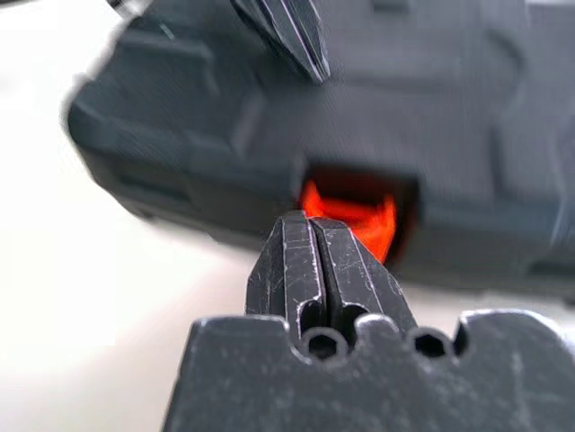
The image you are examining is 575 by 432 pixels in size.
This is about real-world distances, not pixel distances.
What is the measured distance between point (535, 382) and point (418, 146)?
0.293 ft

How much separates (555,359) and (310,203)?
8.3 centimetres

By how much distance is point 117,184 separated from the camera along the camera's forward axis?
151mm

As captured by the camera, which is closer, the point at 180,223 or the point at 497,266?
the point at 497,266

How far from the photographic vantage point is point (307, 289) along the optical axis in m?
0.06

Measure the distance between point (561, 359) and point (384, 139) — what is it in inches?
3.48

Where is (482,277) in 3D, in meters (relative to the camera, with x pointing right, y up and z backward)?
(0.073, -0.024, -0.131)

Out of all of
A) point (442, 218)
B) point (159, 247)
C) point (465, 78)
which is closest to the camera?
point (442, 218)

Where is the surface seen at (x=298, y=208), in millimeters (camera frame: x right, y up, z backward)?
(5, 2, -122)

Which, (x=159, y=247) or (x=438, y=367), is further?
(x=159, y=247)

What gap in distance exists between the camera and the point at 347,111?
5.11 inches

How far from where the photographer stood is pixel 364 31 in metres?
0.15

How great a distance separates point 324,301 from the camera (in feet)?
0.21

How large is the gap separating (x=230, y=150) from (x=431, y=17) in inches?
4.35

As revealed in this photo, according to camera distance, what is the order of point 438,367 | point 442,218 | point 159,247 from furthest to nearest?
1. point 159,247
2. point 442,218
3. point 438,367

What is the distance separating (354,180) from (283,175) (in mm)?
24

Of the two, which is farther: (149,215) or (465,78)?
(149,215)

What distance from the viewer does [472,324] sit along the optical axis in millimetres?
50

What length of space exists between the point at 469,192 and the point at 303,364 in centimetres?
9.0

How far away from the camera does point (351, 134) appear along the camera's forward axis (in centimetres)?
12.3

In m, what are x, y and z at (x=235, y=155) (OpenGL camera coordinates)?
(-0.017, 0.020, -0.125)

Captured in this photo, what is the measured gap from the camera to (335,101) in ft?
0.44

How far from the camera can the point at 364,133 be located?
0.405ft
